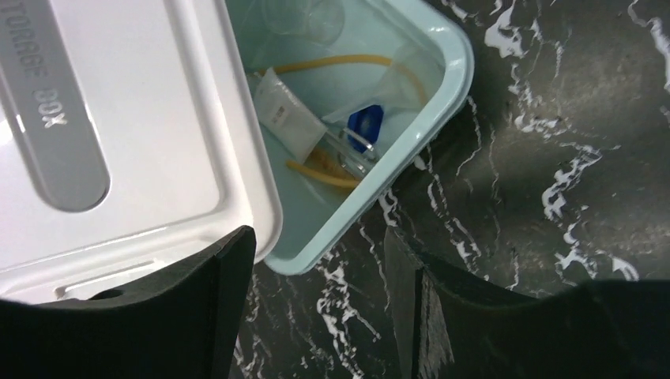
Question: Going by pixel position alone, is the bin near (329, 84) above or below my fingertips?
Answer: above

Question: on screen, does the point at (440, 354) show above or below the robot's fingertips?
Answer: below

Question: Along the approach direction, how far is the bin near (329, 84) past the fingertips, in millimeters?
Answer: roughly 261 mm

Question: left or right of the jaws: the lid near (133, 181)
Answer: left

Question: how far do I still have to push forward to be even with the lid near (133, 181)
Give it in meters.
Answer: roughly 0.052 m

